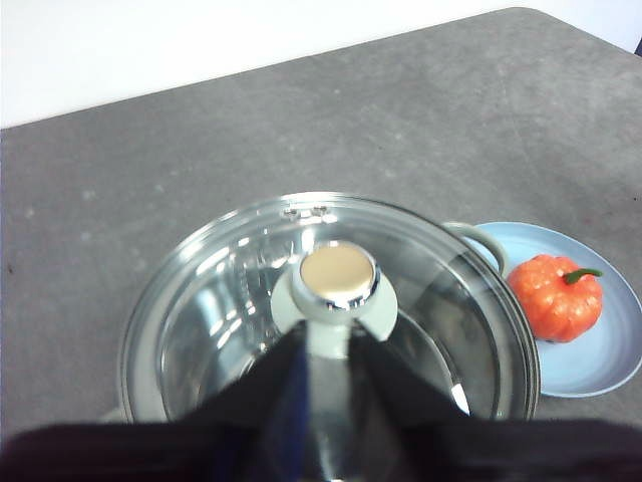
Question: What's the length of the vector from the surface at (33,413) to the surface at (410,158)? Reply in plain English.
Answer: The segment joining the surface at (33,413) and the surface at (410,158) has a length of 0.505 m.

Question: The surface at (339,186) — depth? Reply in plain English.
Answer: The range from the camera to the surface at (339,186) is 0.581 m.

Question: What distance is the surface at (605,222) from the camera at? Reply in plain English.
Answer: The z-distance from the camera to the surface at (605,222) is 0.550 m.

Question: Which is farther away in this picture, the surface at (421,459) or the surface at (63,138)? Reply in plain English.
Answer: For the surface at (421,459) versus the surface at (63,138), the deeper object is the surface at (63,138).

